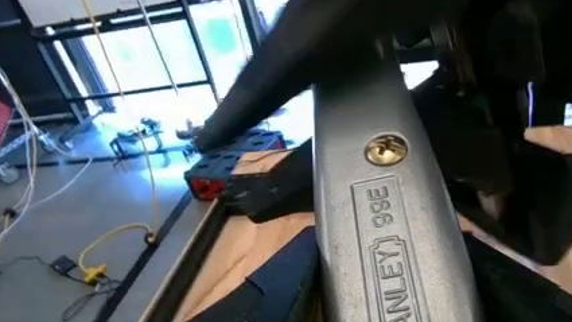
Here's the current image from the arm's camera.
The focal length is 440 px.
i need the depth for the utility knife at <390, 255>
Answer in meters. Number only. 0.081
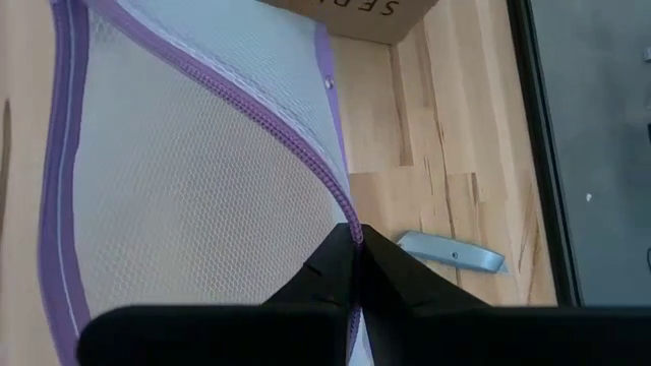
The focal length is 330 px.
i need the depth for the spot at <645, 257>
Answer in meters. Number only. 1.808
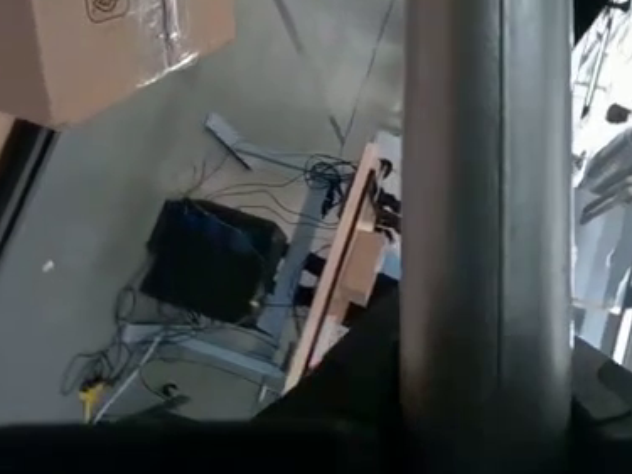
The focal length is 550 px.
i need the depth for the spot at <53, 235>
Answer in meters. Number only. 1.981
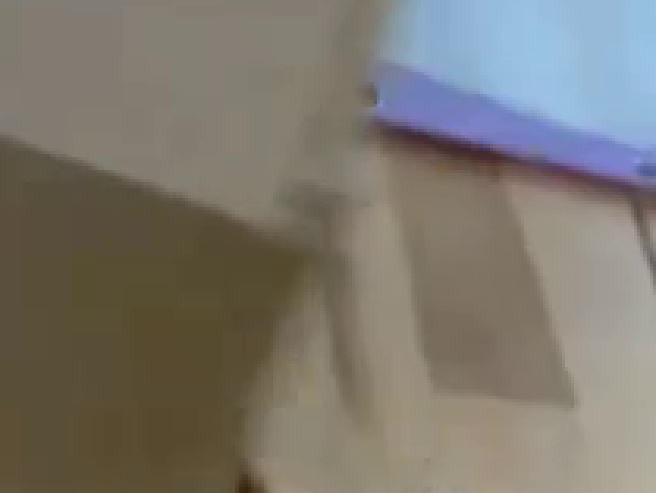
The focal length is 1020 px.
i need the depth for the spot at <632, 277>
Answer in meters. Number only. 0.335
